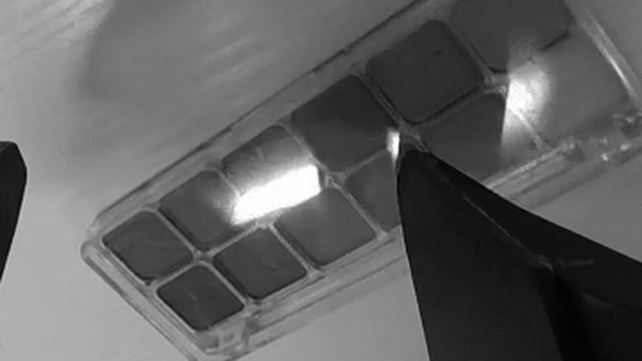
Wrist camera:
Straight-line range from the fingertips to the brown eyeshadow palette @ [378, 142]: 4 cm.
